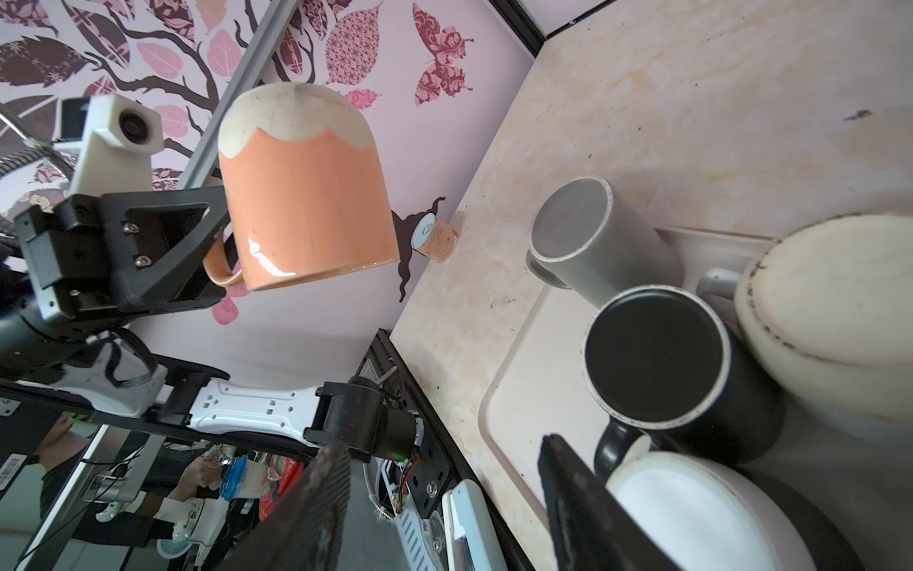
> If this image were mirrored top-to-bottom, would the black mug seen at 676,379 then be to the left or right of the orange mug seen at 305,191? Format: JSON
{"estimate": "right"}
> After spinning the image half a turn, is the black mug seen at 676,379 on the right-hand side? Format: JSON
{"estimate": "no"}
> Suppose the image is mirrored top-to-bottom; is the orange mug seen at 305,191 then positioned higher in it than the black mug seen at 676,379? Format: JSON
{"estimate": "no"}
> Which side border of the image, left or right, has less space between it and the orange mug seen at 305,191? Format: JSON
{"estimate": "left"}
